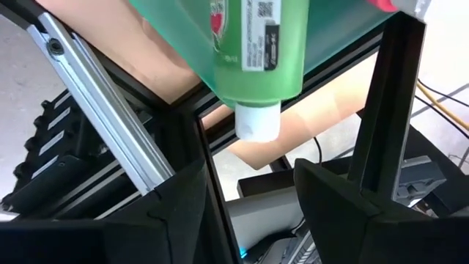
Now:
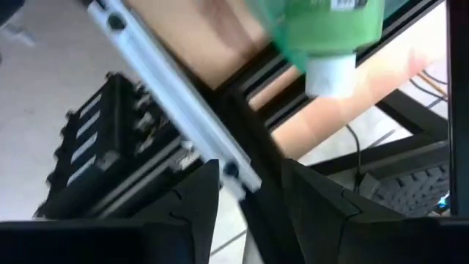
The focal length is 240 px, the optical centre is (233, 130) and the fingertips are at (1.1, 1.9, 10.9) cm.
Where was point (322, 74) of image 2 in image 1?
[244, 119]
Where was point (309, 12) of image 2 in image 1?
[226, 66]
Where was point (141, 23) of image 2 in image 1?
[85, 48]
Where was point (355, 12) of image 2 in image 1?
[266, 73]
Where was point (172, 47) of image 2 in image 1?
[120, 66]
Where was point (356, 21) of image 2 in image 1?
[265, 84]
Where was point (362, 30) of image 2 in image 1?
[271, 93]
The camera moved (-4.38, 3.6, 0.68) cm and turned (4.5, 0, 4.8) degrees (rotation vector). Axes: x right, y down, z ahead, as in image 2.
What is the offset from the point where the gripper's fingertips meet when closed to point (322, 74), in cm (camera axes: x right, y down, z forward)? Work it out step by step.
In image 1: (244, 119)
Lens distortion: small
Corrected for the turn = (244, 119) rotated by (-4.5, 0, -4.8) degrees = (244, 137)
Disparity in x = 244 - 322 = -78 px
Pixels from centre = 244 - 233 = 11 px
Depth = (focal length * move right - pixels from centre * move ahead) / disparity = (240 * (-4.38) - 11 * 0.68) / (-78) = (-1051.2 - 7.48) / (-78) = -1058.68 / (-78) = 13.6 cm
Right of the camera = (x - centre x) * depth / focal length = (322 - 233) * 13.6 / 240 = 5.0 cm
Down from the camera = (y - centre y) * depth / focal length = (74 - 130) * 13.6 / 240 = -3.2 cm
Offset = (right, down, depth) - fingertips = (5.0, -3.2, 13.6) - (1.1, 1.9, 10.9) = (3.9, -5.1, 2.7) cm
Would closing now pinch that exact spot? no
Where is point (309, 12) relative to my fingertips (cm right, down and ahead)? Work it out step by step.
In image 1: (226, 66)
Lens distortion: small
Corrected for the turn = (226, 66) rotated by (-4.5, 0, -4.8) degrees = (222, 87)
Disparity in x = 222 - 309 = -87 px
Pixels from centre = 222 - 233 = -11 px
Depth = (focal length * move right - pixels from centre * move ahead) / disparity = (240 * (-4.38) - (-11) * 0.68) / (-87) = (-1051.2 - (-7.48)) / (-87) = -1043.72 / (-87) = 12.0 cm
Right of the camera = (x - centre x) * depth / focal length = (309 - 233) * 12.0 / 240 = 3.8 cm
Down from the camera = (y - centre y) * depth / focal length = (12 - 130) * 12.0 / 240 = -5.9 cm
Offset = (right, down, depth) - fingertips = (3.8, -5.9, 12.0) - (1.1, 1.9, 10.9) = (2.7, -7.8, 1.1) cm
Would closing now pinch that exact spot? no
